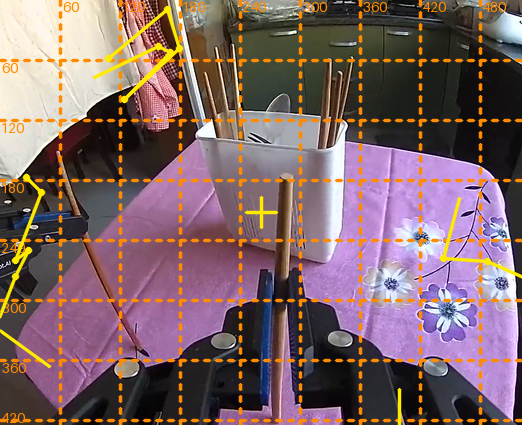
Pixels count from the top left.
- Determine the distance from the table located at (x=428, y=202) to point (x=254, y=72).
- approx. 158.7 cm
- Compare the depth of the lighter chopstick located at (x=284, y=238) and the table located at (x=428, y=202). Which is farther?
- the table
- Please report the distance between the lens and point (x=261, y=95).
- approx. 183.6 cm
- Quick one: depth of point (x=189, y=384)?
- approx. 6.5 cm
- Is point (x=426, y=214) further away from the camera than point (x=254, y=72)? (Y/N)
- N
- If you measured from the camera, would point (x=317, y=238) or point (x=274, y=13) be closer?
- point (x=317, y=238)
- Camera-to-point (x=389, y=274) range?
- approx. 32.6 cm
